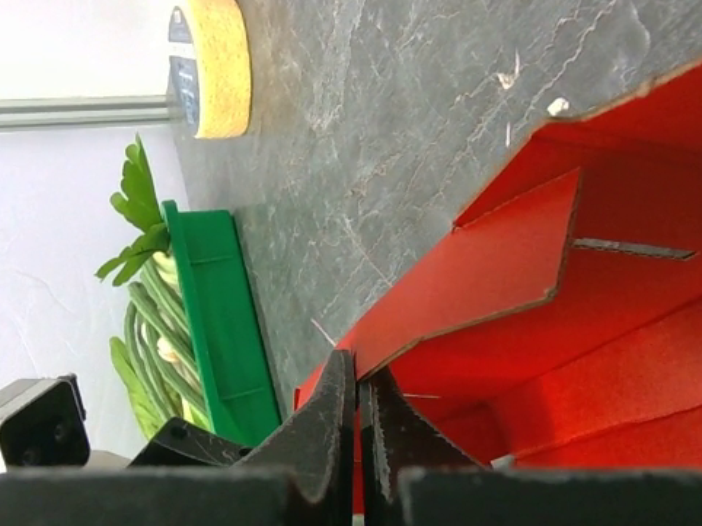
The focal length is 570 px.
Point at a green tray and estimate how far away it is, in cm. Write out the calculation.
Pixel: (238, 385)
Edges: (190, 328), (255, 313)
Size in pixels = sqrt((255 - 190)^2 + (328 - 313)^2) = 67 px
Actual size ≈ 6.2 cm
Distance from the camera = focal length * actual size / size in pixels = 570 * 6.2 / 67 = 52.7 cm
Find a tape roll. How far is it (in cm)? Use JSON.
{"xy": [211, 72], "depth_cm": 40.3}
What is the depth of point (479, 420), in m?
0.22
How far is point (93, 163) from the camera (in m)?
0.76
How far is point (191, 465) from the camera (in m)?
0.24
